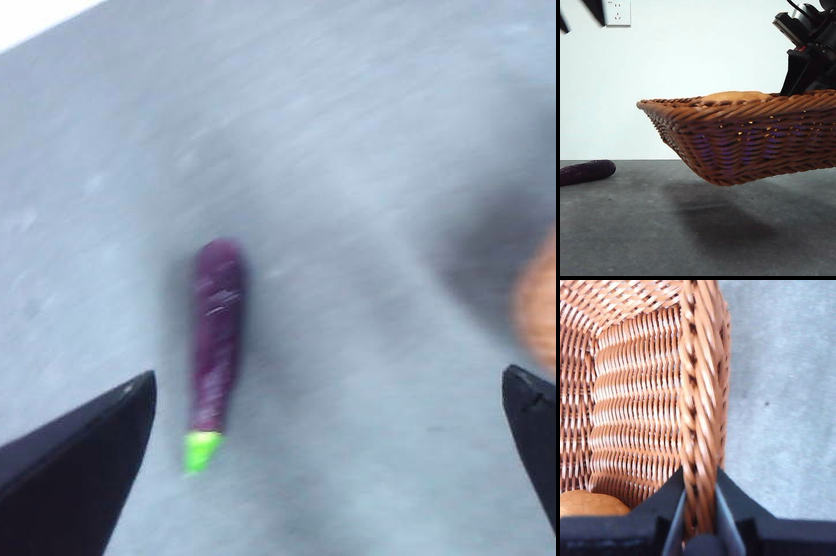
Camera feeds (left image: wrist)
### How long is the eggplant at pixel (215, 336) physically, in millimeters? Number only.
172

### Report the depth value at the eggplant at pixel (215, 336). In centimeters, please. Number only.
38.2

